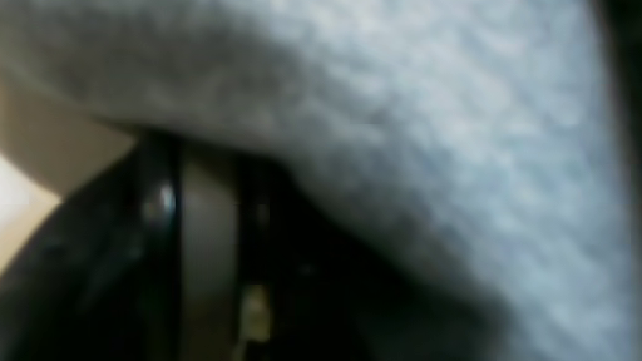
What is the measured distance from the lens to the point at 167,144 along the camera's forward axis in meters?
0.098

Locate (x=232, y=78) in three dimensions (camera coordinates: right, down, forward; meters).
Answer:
(-0.012, -0.013, 0.089)

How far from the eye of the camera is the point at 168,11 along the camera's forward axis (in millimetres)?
87

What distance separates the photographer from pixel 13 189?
0.110 meters

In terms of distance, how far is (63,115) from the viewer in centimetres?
11.4

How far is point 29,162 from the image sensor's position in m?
0.111

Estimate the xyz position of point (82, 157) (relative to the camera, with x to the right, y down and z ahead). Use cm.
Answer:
(-4.2, -0.4, 11.5)

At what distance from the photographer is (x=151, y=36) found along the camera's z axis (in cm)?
8.9

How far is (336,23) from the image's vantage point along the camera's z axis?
87 millimetres

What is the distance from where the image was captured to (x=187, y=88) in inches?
3.64

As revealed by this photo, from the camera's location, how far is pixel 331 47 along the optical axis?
0.282 feet

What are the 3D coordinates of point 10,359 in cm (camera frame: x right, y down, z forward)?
(-3.1, 1.8, 6.4)
